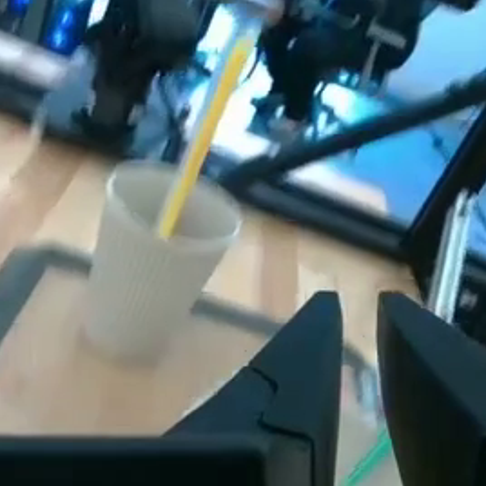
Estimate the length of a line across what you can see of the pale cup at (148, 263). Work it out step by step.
Actual span: about 7.2 cm
Edge pixels: (99, 234), (200, 294)
Span in the image = sqrt((200 - 99)^2 + (294 - 234)^2) = 117 px
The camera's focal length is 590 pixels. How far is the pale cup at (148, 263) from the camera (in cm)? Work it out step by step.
Depth = focal length * actual span / span in the image = 590 * 7.2 / 117 = 36.3 cm
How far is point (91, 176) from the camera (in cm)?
55.9
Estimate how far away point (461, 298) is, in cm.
70.9
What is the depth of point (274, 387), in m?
0.068
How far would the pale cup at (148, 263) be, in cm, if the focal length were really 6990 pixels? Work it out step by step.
Depth = focal length * actual span / span in the image = 6990 * 7.2 / 117 = 430.2 cm
